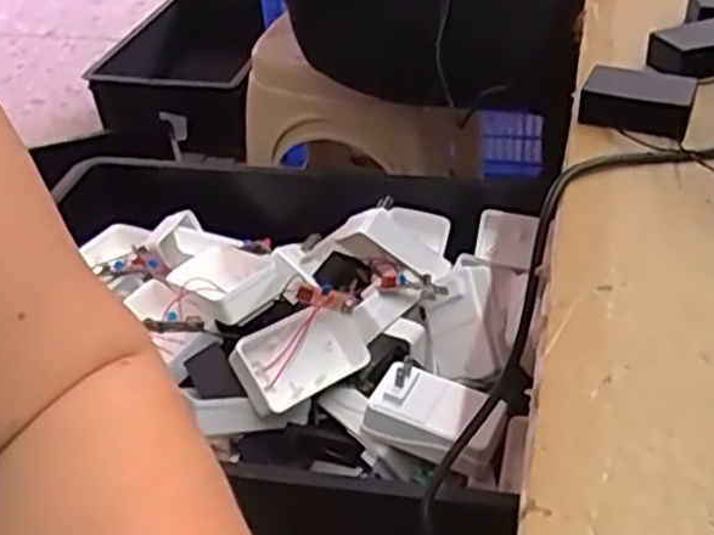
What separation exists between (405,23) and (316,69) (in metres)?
0.246

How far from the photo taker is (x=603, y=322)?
29.6 centimetres

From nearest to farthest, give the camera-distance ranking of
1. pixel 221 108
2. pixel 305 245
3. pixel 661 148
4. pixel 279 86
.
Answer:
pixel 661 148 < pixel 305 245 < pixel 279 86 < pixel 221 108

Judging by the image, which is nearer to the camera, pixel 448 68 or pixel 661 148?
pixel 661 148

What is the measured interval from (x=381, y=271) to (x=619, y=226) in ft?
1.236

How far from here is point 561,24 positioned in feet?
2.885

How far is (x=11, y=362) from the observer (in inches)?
8.92

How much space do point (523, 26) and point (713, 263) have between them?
24.83 inches

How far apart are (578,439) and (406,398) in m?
0.327

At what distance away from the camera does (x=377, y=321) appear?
2.108 ft

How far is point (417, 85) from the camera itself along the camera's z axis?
0.982 metres

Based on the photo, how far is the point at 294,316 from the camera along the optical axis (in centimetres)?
62.9

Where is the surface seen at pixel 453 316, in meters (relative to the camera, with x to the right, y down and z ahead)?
(0.073, 0.037, 0.659)

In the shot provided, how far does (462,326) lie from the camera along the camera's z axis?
2.137 ft

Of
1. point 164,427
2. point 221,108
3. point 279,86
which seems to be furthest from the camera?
point 221,108

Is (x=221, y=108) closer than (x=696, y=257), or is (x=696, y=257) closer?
(x=696, y=257)

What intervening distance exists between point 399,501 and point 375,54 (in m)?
0.621

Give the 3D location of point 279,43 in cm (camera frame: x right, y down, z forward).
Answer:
(-10.5, -30.4, 118.7)

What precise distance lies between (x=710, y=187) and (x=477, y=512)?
0.238 metres

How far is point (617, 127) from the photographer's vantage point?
39.4 cm

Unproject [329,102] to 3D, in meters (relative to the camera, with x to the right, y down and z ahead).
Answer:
(-0.037, -0.221, 1.173)

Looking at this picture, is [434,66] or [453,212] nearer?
[453,212]

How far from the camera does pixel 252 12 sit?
7.203ft
